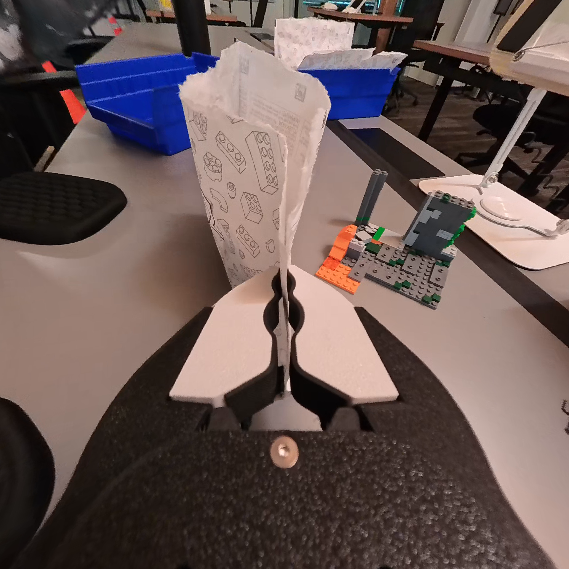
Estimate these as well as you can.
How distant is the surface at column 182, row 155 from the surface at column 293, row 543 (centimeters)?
about 53.9 centimeters
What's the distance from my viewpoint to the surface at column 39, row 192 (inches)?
about 12.5 inches
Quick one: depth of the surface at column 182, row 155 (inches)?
about 17.8 inches
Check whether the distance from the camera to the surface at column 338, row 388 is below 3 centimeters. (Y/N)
N
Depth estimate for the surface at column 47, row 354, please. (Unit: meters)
about 0.203 meters
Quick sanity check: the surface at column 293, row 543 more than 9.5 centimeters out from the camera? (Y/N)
N
